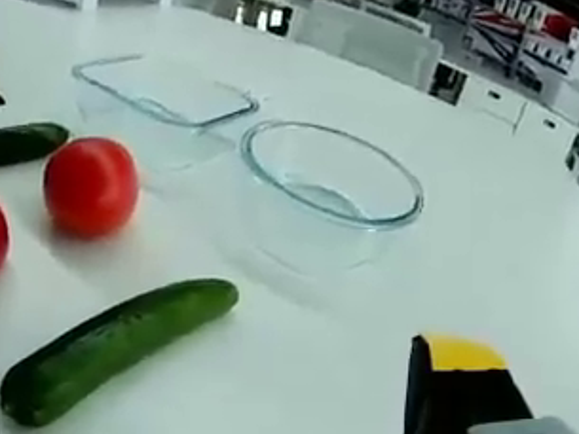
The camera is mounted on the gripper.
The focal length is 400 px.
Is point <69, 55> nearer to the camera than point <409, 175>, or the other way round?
point <409, 175>
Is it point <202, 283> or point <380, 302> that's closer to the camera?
point <202, 283>
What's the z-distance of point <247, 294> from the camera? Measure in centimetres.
about 28.2 cm
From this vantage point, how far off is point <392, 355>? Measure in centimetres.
about 27.4 cm
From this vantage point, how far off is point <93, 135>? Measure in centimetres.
about 38.7 cm
